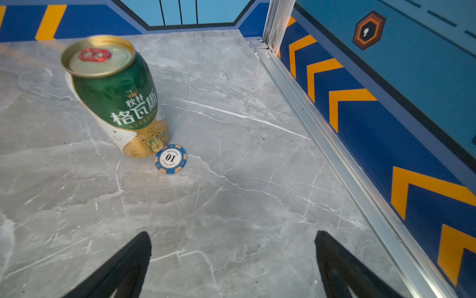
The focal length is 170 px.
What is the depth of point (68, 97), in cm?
25.6
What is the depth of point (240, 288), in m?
0.163
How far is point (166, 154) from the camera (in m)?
0.222
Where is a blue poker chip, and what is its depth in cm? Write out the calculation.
Location: (171, 157)
Edges: (163, 148), (179, 170)
Apparent size = √((179 - 163)² + (170 - 148)²) = 27 px
Real size ≈ 3.7 cm
Depth = focal length · real size / apparent size = 170 · 3.7 / 27 = 23.3 cm
